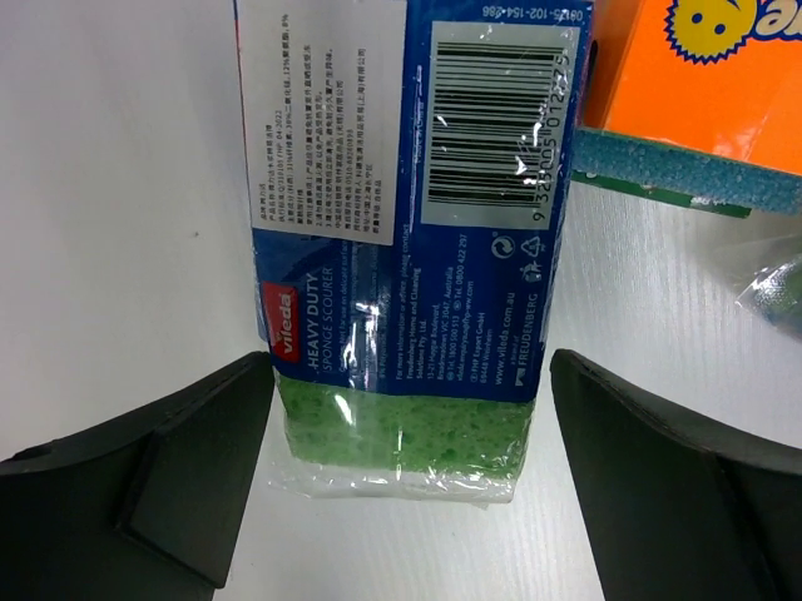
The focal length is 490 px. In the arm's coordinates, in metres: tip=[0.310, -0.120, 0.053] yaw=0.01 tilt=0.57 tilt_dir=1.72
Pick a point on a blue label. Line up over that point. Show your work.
Blue label: at (435, 313)
Spot straight below the gripper: (410, 364)
Offset right in the image ≈ 0.009 m
Offset up in the image ≈ 0.026 m
Image right, in the arm's axes = (cos(yaw), sin(yaw)) = (cos(0.01), sin(0.01)) = (1.000, 0.010)
Image up, in the arm's axes = (-sin(yaw), cos(yaw)) = (-0.010, 1.000)
Move = offset right · image right + offset up · image up = 0.009 · (1.000, 0.010) + 0.026 · (-0.010, 1.000) = (0.009, 0.026) m
Goal = tip + move = (0.310, -0.120) + (0.009, 0.026) = (0.319, -0.094) m
Length of the move = √(0.009² + 0.026²) = 0.028 m
Lined up to begin with (within 0.02 m)? 0.028 ≥ 0.02, so no
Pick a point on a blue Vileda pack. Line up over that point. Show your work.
Blue Vileda pack: at (410, 124)
Spot straight below the gripper: (410, 364)
Offset right in the image ≈ 0.005 m
Offset up in the image ≈ 0.068 m
Image right, in the arm's axes = (cos(yaw), sin(yaw)) = (cos(0.01), sin(0.01)) = (1.000, 0.010)
Image up, in the arm's axes = (-sin(yaw), cos(yaw)) = (-0.010, 1.000)
Move = offset right · image right + offset up · image up = 0.005 · (1.000, 0.010) + 0.068 · (-0.010, 1.000) = (0.004, 0.068) m
Goal = tip + move = (0.310, -0.120) + (0.004, 0.068) = (0.314, -0.052) m
Length of the move = √(0.004² + 0.068²) = 0.068 m
Lined up to begin with (within 0.02 m)? 0.068 ≥ 0.02, so no
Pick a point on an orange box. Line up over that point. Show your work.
Orange box: at (694, 74)
Spot straight below the gripper: (410, 364)
Offset right in the image ≈ 0.065 m
Offset up in the image ≈ 0.077 m
Image right, in the arm's axes = (cos(yaw), sin(yaw)) = (cos(0.01), sin(0.01)) = (1.000, 0.010)
Image up, in the arm's axes = (-sin(yaw), cos(yaw)) = (-0.010, 1.000)
Move = offset right · image right + offset up · image up = 0.065 · (1.000, 0.010) + 0.077 · (-0.010, 1.000) = (0.064, 0.078) m
Goal = tip + move = (0.310, -0.120) + (0.064, 0.078) = (0.374, -0.042) m
Length of the move = √(0.064² + 0.078²) = 0.101 m
Lined up to begin with (within 0.02 m)? 0.101 ≥ 0.02, so no
